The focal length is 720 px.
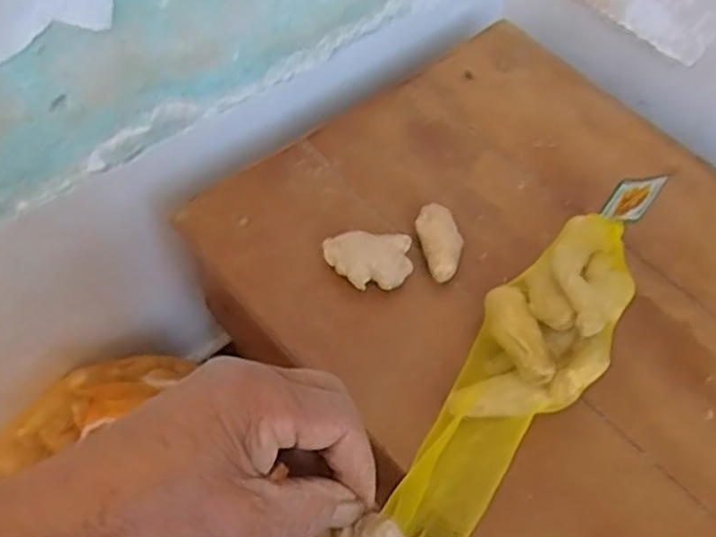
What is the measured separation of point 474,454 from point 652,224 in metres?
0.230

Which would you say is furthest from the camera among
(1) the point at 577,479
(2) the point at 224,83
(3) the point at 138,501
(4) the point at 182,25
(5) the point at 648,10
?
(5) the point at 648,10

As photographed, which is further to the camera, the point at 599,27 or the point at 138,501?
the point at 599,27

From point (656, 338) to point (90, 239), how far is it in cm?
39.9

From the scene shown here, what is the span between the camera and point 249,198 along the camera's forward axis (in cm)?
50.5

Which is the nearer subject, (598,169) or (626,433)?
(626,433)

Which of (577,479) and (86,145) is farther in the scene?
(86,145)

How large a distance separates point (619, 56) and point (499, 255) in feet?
0.923

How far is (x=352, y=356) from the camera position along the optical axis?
445mm

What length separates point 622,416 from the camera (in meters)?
0.427

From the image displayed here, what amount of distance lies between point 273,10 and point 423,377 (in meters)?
0.269

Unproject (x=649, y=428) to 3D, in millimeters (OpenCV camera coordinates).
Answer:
(173, 95, 424)

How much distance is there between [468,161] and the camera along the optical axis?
54.2 cm

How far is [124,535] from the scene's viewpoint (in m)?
0.236

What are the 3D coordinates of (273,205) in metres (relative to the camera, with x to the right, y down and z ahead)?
(-0.059, -0.045, 0.503)

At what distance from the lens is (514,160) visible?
54.5 centimetres

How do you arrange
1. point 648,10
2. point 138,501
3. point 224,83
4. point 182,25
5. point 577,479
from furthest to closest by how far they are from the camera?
1. point 648,10
2. point 224,83
3. point 182,25
4. point 577,479
5. point 138,501

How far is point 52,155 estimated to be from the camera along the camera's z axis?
1.483 feet

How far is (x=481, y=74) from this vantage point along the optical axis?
23.16 inches

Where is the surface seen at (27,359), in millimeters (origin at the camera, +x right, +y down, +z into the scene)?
(-258, 71, 564)

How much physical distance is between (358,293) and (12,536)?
0.268m

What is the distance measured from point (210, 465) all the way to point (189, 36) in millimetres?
312

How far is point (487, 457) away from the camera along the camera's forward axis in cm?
38.7
